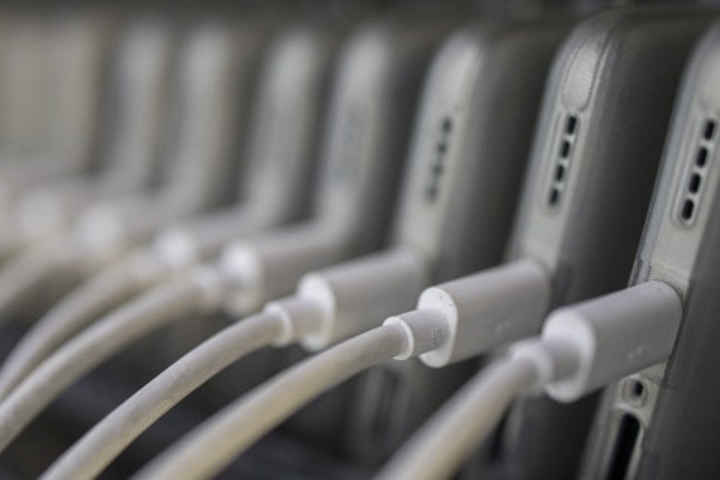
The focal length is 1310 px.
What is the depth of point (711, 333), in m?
0.170
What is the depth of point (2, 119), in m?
0.296
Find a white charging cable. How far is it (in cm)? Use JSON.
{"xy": [63, 329], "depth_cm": 19.9}
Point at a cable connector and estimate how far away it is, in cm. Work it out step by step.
Location: (603, 339)
Edge pixels: (537, 368), (680, 305)
Apparent size = sqrt((680 - 537)^2 + (368 - 305)^2) = 156 px
True size: about 2.0 cm
Distance from the camera = focal length * true size / apparent size = 1310 * 2.0 / 156 = 16.8 cm
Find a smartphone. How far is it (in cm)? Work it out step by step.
Location: (459, 195)
Edge pixels: (375, 462), (513, 21)
Apparent size = sqrt((513 - 375)^2 + (462 - 21)^2) = 462 px
True size: about 7.0 cm
Distance from the camera = focal length * true size / apparent size = 1310 * 7.0 / 462 = 19.8 cm
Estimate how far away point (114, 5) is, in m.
0.275
